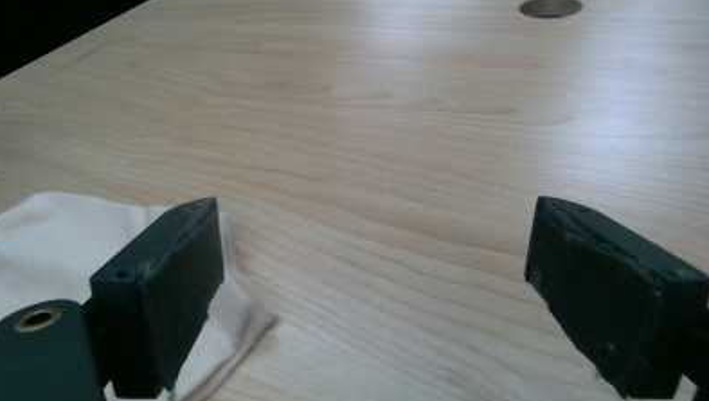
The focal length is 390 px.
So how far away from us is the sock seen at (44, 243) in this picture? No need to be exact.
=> Maybe 22 cm.
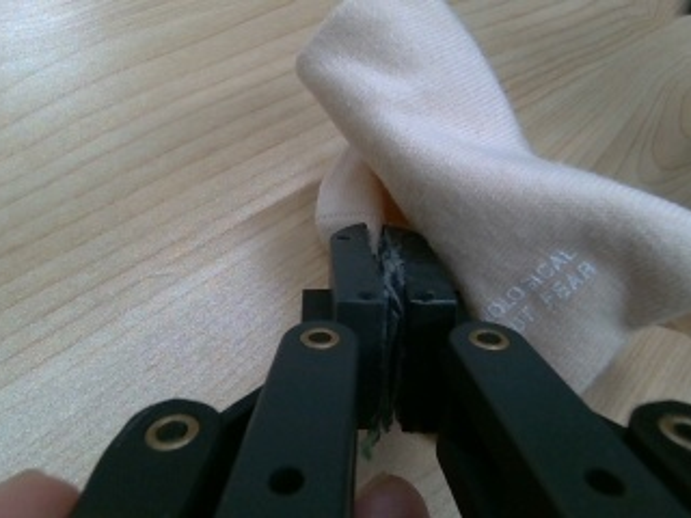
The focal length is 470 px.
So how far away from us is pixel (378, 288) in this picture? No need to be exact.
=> Maybe 8 cm.
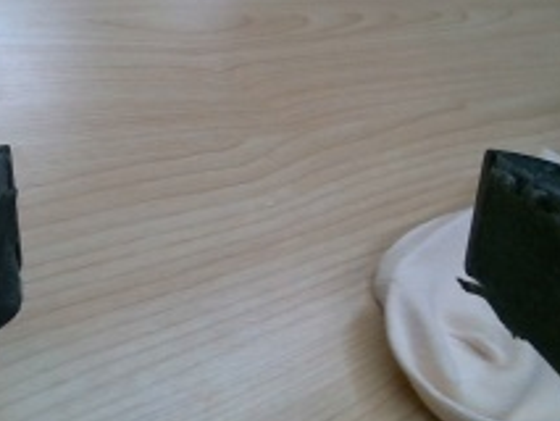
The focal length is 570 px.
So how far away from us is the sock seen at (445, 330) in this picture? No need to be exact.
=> Maybe 20 cm.
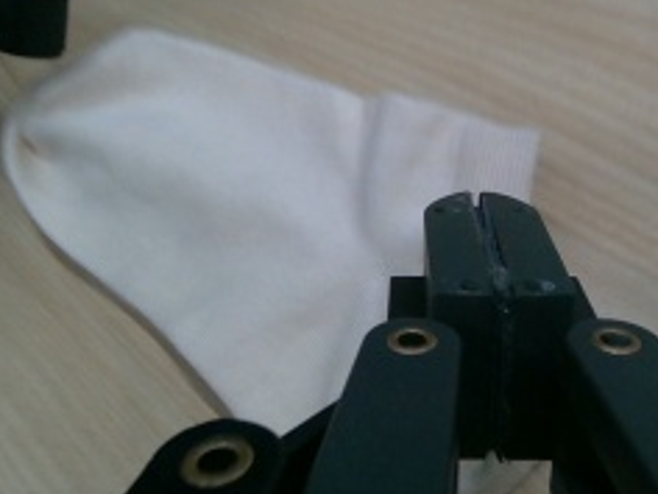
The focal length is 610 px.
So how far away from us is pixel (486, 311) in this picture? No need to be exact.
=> Maybe 7 cm.
